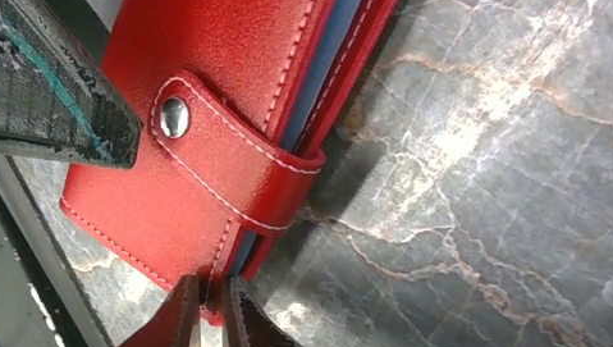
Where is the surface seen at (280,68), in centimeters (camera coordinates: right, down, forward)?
(-0.6, -2.2, 11.7)

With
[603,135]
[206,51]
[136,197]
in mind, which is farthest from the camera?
[136,197]

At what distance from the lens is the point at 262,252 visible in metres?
0.140

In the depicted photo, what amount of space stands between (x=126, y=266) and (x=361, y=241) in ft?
0.331

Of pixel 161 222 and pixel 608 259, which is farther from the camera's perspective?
pixel 161 222

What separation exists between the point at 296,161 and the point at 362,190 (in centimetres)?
2.2

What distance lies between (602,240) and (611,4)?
0.040 m

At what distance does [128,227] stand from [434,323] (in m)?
0.085

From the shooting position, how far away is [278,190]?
4.84 inches

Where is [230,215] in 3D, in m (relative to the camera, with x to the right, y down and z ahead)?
(-0.018, 0.010, 0.129)

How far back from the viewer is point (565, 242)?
0.364 feet

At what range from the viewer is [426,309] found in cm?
12.8

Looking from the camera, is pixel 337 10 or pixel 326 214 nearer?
pixel 337 10

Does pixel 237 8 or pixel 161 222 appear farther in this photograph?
pixel 161 222

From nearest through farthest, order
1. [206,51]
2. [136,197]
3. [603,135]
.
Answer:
[603,135] → [206,51] → [136,197]

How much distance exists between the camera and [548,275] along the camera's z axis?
113 millimetres

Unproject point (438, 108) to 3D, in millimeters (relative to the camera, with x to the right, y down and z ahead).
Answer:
(27, -13, 124)

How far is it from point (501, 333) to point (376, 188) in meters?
0.040

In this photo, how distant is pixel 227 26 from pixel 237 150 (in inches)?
1.07

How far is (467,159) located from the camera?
0.396 ft

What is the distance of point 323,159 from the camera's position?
127 mm

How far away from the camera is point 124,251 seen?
0.509 feet

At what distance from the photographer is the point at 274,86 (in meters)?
0.118
